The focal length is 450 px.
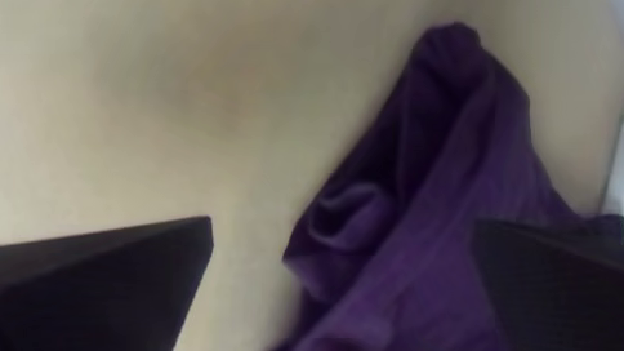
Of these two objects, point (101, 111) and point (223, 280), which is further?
point (223, 280)

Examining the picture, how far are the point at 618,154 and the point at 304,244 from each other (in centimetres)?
57.0

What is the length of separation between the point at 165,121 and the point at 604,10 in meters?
0.51

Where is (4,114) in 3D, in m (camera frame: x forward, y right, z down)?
(0.098, -0.083, -0.013)

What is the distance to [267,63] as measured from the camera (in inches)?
5.86

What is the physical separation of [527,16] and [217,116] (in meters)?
0.24

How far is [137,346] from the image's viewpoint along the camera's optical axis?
77 mm

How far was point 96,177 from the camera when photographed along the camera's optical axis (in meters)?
0.12

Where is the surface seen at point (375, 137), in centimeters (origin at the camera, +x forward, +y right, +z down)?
(18.8, 2.7, -1.6)

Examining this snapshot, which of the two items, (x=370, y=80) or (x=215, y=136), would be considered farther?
(x=370, y=80)

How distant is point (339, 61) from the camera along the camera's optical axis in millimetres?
170

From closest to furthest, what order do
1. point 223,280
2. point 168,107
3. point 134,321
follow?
point 134,321 → point 168,107 → point 223,280

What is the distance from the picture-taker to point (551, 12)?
11.74 inches

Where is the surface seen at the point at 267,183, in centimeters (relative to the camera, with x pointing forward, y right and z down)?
(16.1, -1.6, 0.3)

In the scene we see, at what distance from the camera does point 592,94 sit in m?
0.41

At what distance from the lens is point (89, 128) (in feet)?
0.38

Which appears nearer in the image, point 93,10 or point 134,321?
point 134,321

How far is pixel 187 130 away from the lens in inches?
5.36

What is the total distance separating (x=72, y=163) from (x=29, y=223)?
2.3 cm

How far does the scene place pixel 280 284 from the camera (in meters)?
0.18

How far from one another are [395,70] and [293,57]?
0.06m

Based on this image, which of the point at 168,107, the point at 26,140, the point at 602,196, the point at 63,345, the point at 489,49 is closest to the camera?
the point at 63,345
